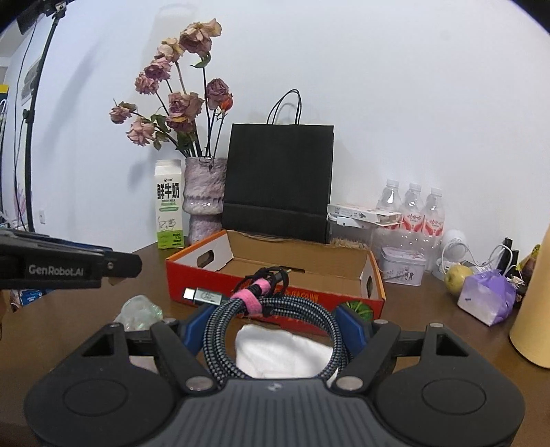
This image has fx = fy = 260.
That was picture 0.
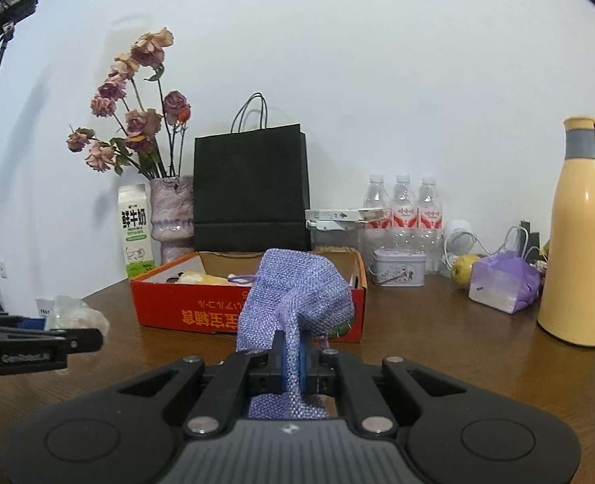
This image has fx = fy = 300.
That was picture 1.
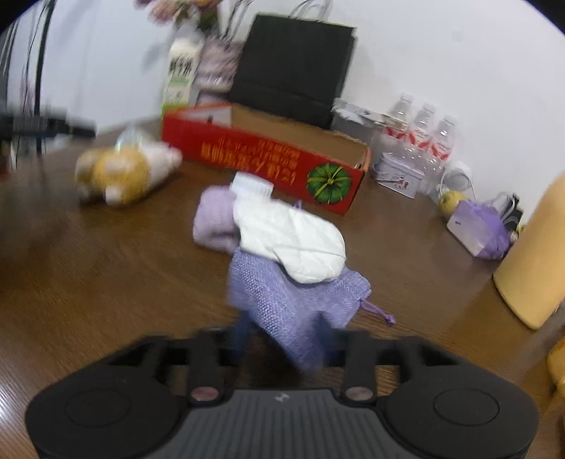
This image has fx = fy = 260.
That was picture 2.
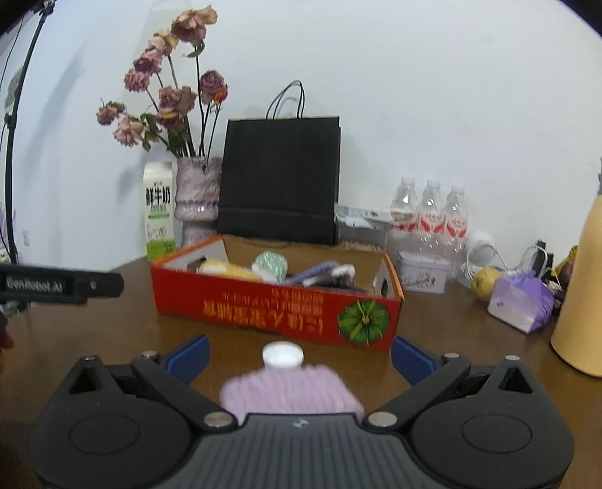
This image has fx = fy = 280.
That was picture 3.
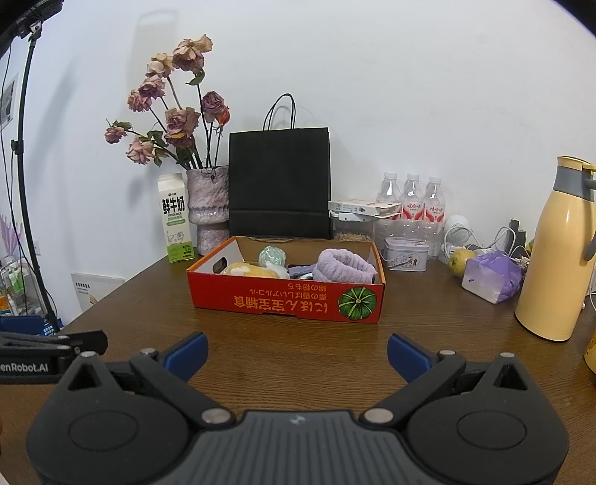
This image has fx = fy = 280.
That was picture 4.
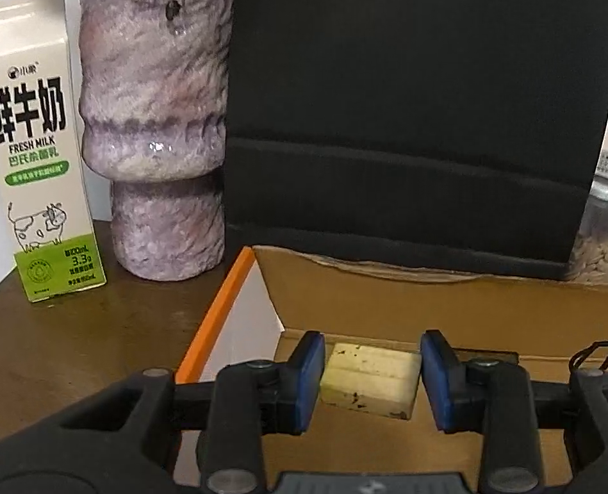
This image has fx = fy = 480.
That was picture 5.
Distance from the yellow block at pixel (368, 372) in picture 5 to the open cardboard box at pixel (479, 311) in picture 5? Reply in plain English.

Somewhere around 7.7 inches.

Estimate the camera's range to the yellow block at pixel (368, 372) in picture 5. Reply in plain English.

I'd say 5.1 inches.

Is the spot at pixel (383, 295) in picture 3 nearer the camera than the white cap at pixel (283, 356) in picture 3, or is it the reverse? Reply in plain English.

It looks like the white cap at pixel (283, 356) in picture 3 is nearer.

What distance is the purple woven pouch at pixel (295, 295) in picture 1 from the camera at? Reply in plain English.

6.0 inches.

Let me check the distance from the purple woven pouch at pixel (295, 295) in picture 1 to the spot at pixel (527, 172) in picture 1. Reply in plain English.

Roughly 31.1 inches in a straight line.

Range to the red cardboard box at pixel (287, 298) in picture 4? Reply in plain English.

It's roughly 17.1 inches from the lens.

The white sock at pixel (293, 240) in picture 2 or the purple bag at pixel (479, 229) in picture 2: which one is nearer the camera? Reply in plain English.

It looks like the white sock is nearer.

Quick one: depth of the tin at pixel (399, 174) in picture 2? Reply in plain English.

Roughly 20.3 inches.

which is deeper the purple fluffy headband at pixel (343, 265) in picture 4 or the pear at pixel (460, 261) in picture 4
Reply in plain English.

Farther: the pear

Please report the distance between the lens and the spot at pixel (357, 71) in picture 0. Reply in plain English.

Roughly 21.2 inches.

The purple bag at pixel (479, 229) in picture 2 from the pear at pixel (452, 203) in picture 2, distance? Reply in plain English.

That's roughly 4.0 inches.

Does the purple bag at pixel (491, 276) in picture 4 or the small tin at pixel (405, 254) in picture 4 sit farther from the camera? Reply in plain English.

the small tin

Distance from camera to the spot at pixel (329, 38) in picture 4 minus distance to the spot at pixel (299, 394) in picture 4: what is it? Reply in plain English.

It's 10.6 inches deeper.

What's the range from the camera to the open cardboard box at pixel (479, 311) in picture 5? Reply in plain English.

Close to 11.8 inches.

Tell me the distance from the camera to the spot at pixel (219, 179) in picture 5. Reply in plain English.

14.9 inches from the camera.

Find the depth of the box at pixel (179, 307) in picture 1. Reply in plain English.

Roughly 14.6 inches from the viewpoint.

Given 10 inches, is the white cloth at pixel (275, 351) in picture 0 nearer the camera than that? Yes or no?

Yes

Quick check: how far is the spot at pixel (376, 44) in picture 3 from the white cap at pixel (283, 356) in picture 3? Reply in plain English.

Best guess: 28.4 inches.

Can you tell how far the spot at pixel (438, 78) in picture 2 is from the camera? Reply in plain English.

18.3 inches from the camera.

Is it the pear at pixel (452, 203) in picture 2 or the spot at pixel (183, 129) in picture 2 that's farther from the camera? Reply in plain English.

The pear at pixel (452, 203) in picture 2, by depth.

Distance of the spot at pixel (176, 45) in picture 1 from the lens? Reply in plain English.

27.3 inches, roughly.

